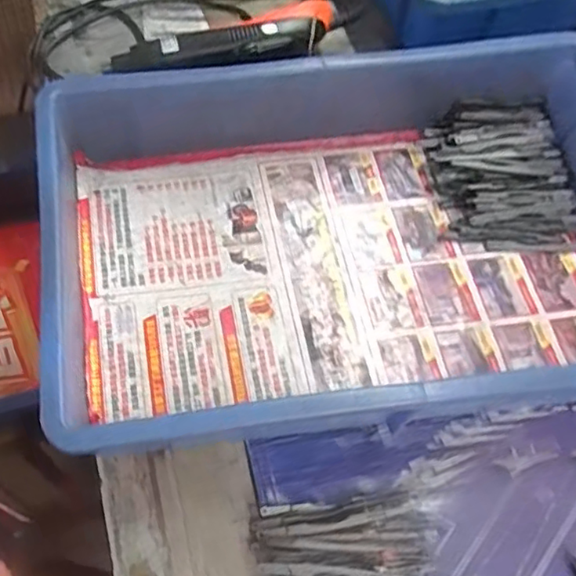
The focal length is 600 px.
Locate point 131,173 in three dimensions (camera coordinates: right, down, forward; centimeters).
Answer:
(-13.6, -9.5, 50.9)

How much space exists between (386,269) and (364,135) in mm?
135

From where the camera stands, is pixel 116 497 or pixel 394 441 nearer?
pixel 116 497

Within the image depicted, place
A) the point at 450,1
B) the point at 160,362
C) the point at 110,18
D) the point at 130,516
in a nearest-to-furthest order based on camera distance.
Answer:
the point at 130,516 → the point at 160,362 → the point at 450,1 → the point at 110,18

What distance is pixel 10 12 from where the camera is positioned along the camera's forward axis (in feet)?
3.42

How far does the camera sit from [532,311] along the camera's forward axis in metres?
0.49

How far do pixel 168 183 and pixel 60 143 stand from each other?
9.5cm

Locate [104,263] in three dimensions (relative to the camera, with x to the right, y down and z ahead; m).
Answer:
(-0.145, -0.018, 0.457)

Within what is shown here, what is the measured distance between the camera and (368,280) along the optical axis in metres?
0.49

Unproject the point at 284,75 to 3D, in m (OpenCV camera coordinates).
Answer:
(-0.008, -0.162, 0.497)

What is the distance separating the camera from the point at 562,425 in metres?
0.45

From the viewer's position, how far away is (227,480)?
38.5 cm

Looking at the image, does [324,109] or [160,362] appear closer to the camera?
[160,362]

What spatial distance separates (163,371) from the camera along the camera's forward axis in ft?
1.38

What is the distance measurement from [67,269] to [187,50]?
0.853ft

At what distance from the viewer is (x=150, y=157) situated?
0.51m

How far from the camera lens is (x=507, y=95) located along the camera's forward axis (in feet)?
1.85

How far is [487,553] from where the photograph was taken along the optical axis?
0.39 m

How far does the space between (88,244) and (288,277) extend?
16.1cm

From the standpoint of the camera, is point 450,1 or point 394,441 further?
point 450,1

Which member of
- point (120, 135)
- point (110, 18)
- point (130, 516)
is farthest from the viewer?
point (110, 18)

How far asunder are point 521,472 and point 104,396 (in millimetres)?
289

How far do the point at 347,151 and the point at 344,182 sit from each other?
0.03m
